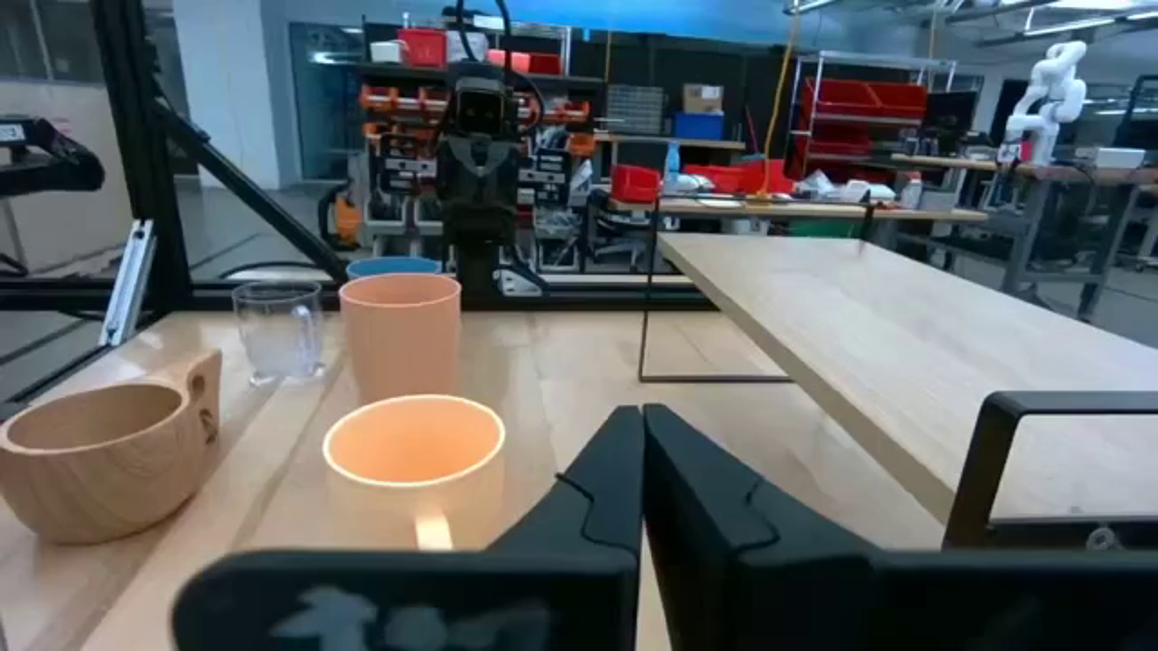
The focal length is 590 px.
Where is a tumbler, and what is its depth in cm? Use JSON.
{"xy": [400, 333], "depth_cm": 35.3}
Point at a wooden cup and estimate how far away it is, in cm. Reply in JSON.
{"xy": [109, 458], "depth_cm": 30.9}
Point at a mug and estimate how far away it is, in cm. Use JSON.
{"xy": [415, 463], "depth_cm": 32.2}
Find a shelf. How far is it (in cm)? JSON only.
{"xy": [885, 344], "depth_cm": 27.7}
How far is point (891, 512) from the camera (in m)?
0.392
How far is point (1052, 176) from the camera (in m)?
3.005
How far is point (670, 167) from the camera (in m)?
2.620
